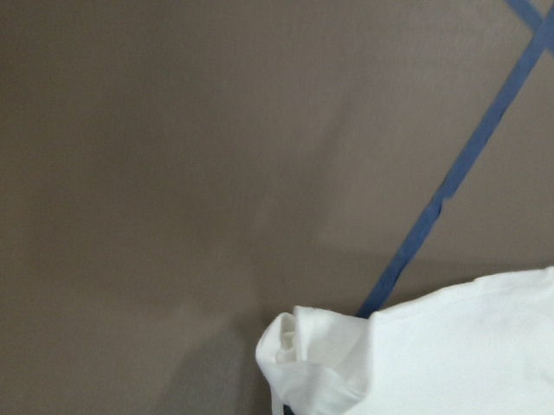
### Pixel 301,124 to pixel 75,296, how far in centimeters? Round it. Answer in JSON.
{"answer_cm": 12}

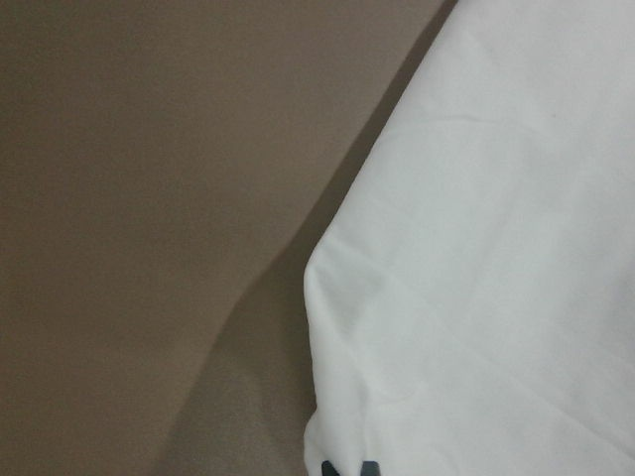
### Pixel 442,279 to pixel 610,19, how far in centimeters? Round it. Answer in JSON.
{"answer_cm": 17}

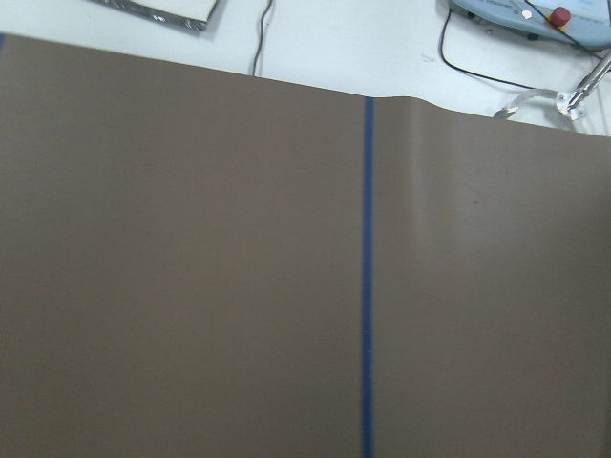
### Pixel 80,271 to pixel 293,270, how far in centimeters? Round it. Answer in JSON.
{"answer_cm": 19}

